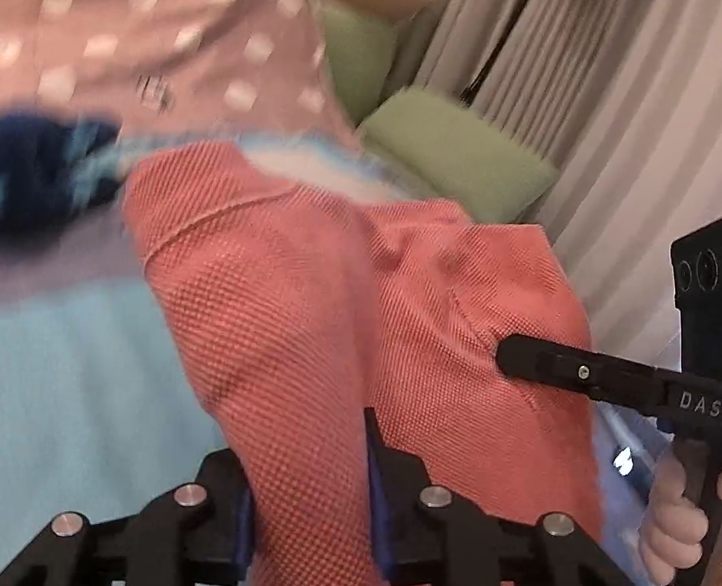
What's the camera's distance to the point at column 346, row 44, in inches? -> 42.7 in
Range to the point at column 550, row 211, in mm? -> 1133 mm
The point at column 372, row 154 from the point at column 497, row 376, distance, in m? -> 1.095 m
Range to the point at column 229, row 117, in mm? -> 736 mm
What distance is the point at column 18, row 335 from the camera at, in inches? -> 7.0 in
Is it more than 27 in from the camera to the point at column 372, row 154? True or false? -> true
